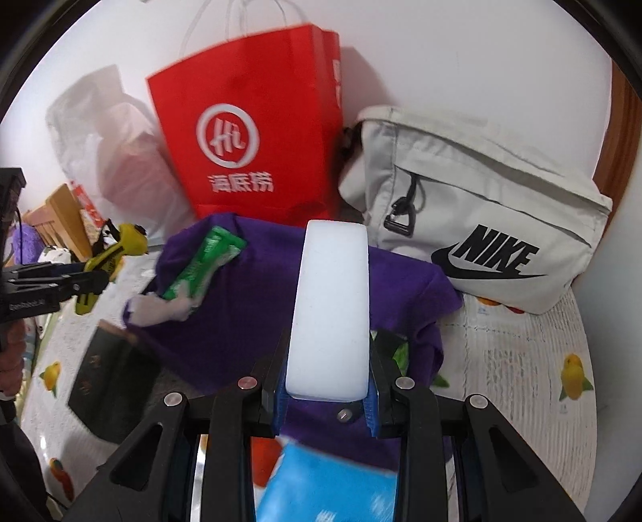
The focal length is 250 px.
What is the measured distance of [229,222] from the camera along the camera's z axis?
0.322 metres

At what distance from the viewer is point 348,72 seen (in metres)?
0.254

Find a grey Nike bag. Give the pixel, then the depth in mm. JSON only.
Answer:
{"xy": [482, 209], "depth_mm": 194}

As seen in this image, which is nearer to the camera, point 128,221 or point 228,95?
point 228,95

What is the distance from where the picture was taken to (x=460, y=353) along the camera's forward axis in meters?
0.217

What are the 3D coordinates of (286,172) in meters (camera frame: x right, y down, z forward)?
(-0.046, -0.116, 0.266)

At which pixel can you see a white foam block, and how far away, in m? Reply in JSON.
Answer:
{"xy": [331, 309], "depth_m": 0.094}

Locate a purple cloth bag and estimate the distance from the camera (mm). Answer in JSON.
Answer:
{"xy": [257, 281], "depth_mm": 289}

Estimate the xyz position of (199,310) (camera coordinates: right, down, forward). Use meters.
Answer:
(-0.150, 0.044, 0.264)

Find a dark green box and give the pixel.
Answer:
[108,382]

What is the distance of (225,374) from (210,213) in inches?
9.69

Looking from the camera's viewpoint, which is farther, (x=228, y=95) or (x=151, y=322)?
(x=151, y=322)

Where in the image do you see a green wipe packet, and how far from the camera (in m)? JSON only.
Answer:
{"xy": [205, 265], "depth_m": 0.291}

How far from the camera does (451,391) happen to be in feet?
0.631

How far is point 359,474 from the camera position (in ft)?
0.374

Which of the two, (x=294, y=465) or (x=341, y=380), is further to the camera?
(x=294, y=465)

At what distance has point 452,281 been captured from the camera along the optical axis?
0.248 metres

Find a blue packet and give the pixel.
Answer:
(329, 490)

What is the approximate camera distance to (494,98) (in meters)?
0.222

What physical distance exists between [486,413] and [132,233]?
10.27 inches

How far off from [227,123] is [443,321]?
0.326m

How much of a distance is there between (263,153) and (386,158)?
136 mm

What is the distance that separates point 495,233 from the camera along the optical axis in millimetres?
196
